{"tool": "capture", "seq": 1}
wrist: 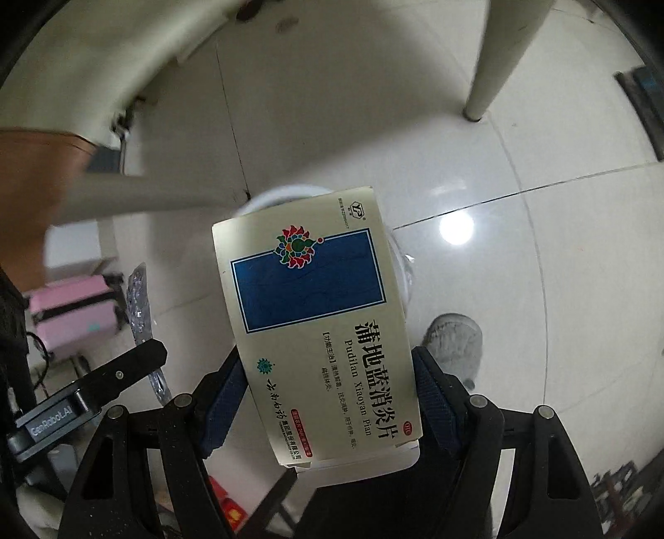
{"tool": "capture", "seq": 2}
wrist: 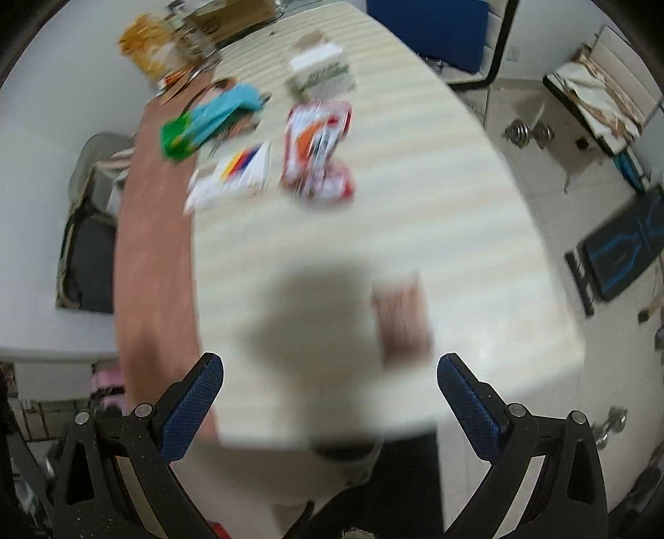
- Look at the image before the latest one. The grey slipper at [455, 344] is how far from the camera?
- It's 46.7 centimetres away.
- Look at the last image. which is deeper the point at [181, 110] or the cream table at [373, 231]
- The farther one is the point at [181, 110].
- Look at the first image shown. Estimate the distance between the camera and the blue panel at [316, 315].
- I'd estimate 9.8 centimetres.
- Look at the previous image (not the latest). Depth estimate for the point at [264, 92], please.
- Close to 50.8 centimetres.
